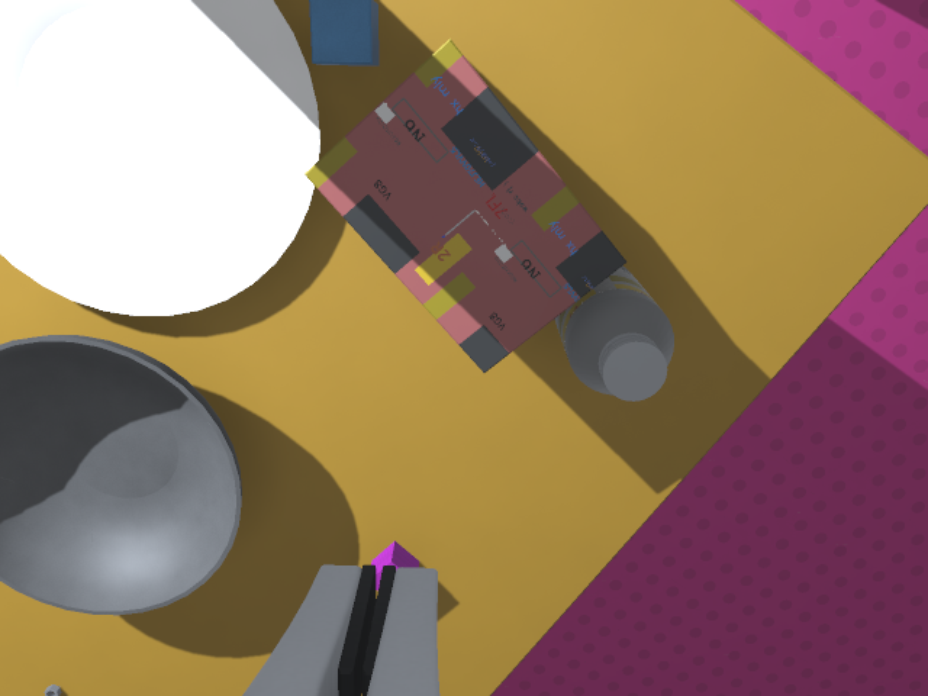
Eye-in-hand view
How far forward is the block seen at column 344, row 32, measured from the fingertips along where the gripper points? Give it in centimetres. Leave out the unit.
31
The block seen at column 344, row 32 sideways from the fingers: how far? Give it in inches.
left by 2
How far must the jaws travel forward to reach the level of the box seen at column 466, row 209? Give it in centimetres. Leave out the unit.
26
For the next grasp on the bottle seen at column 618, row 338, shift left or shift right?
right
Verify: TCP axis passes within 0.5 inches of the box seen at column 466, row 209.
no
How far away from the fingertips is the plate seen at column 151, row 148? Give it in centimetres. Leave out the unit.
38
